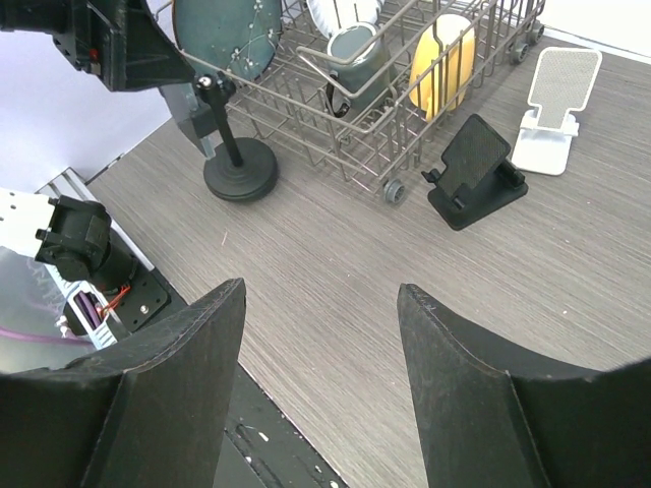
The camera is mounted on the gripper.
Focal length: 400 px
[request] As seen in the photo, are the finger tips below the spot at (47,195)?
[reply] yes
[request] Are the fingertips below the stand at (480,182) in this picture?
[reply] yes
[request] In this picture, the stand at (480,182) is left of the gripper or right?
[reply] right
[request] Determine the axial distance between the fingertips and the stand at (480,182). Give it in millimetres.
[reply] 260 millimetres
